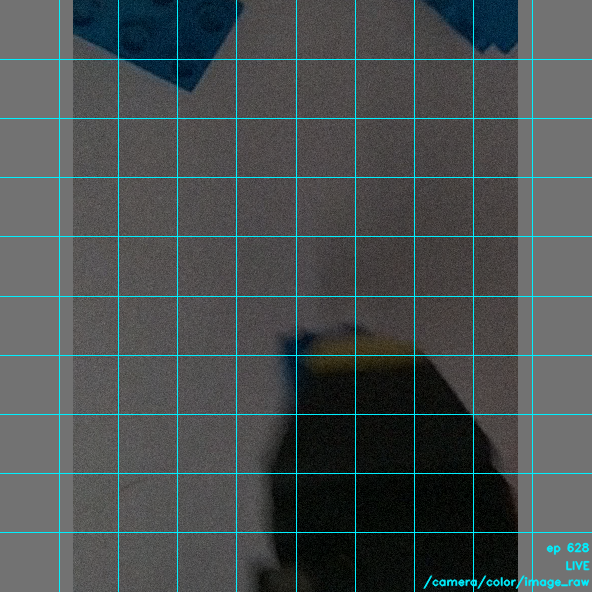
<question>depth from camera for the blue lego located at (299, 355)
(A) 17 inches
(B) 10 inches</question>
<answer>B</answer>
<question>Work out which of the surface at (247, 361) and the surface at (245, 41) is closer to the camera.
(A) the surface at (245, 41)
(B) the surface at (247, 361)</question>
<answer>A</answer>
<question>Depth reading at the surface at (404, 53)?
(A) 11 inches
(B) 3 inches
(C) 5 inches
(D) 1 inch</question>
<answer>A</answer>
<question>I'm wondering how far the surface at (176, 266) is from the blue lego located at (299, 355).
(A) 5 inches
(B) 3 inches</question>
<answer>B</answer>
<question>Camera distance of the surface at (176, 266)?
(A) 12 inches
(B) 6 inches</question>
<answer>A</answer>
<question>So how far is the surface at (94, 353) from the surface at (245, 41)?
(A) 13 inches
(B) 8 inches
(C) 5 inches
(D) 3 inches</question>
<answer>C</answer>
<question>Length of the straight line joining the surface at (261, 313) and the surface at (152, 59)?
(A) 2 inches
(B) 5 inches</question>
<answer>B</answer>
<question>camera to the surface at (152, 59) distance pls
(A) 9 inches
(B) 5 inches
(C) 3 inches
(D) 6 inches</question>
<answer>A</answer>
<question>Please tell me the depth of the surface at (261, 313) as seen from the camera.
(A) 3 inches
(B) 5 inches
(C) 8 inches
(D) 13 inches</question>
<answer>D</answer>
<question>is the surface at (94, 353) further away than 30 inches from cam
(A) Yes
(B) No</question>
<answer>B</answer>
